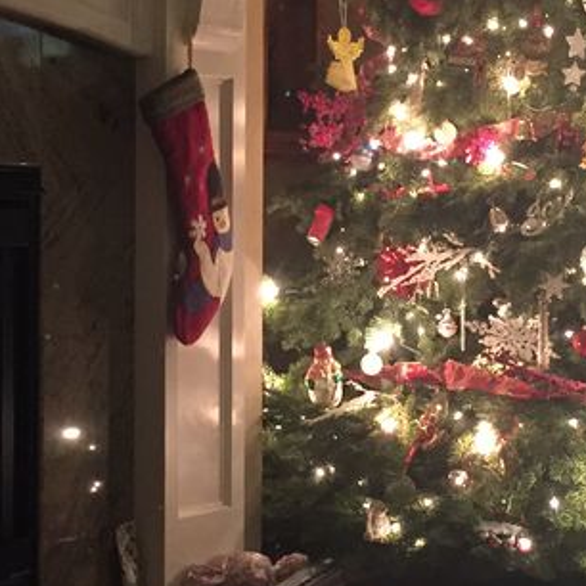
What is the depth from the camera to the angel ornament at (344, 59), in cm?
407.4
